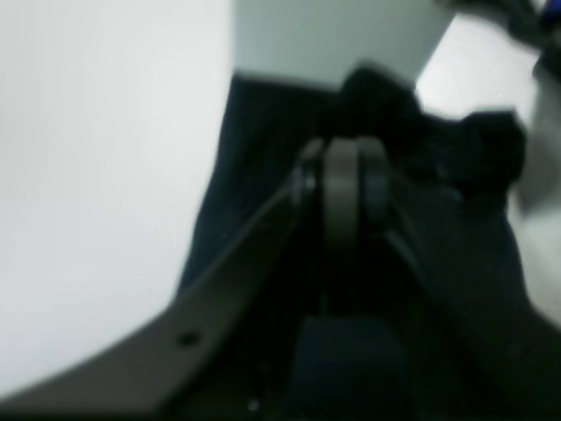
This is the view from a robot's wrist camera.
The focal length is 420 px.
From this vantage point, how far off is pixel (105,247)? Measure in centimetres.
28 centimetres.
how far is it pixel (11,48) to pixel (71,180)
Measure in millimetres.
111 millimetres.
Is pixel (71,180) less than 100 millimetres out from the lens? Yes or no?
No.
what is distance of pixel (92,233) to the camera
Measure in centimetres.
29 centimetres.
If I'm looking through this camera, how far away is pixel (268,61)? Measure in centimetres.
32 centimetres.
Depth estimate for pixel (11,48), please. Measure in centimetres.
33 centimetres.
